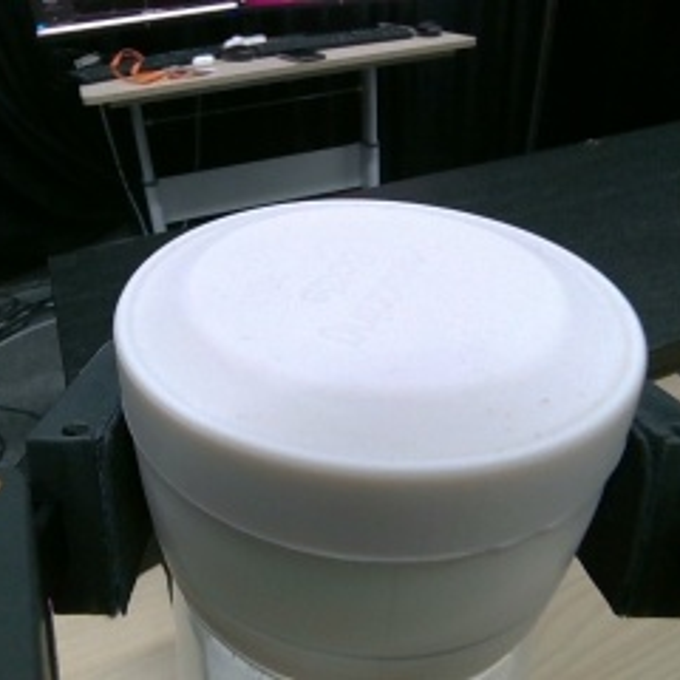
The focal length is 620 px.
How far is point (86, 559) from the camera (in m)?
0.074
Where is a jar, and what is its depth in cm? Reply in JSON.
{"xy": [381, 426], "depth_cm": 5.8}
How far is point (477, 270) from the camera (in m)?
0.080
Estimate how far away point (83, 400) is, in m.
0.079
